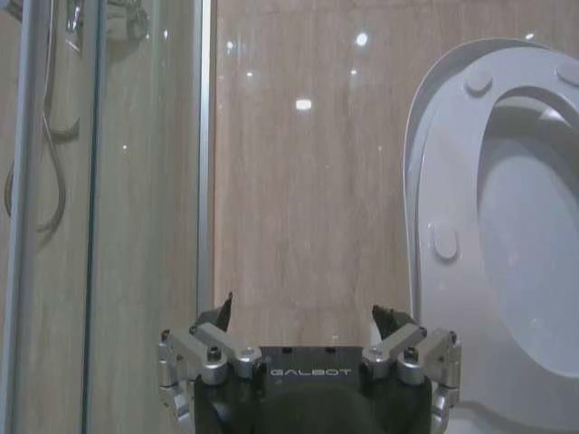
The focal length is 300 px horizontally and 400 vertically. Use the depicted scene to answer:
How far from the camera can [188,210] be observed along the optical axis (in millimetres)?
693

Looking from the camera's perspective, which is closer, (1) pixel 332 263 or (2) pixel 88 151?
(2) pixel 88 151

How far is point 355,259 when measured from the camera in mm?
742

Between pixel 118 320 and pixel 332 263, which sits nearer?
pixel 118 320

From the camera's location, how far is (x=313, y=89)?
0.783 meters

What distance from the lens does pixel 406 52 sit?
2.540ft

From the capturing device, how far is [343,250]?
2.447 ft

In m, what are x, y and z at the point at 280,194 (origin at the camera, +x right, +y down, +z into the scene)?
(-0.031, -0.056, 0.767)

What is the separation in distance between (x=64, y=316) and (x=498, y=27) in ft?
3.392

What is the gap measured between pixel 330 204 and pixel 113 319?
0.502 metres

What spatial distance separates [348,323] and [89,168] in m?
0.585

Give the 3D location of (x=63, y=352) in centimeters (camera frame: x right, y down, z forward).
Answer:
(-29.8, 12.6, 38.7)

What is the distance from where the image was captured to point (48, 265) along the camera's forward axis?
371mm

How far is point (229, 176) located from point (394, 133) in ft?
1.443

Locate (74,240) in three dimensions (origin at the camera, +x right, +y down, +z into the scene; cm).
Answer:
(-29.5, 1.6, 40.1)

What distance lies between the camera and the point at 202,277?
0.733m

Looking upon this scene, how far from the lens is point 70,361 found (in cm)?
39.4

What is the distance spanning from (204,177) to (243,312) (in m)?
0.274

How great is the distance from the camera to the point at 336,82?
780 millimetres

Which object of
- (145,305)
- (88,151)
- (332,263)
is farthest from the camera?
(332,263)

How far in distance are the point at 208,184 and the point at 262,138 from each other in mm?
168

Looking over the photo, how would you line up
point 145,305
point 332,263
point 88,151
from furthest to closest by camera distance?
point 332,263, point 145,305, point 88,151
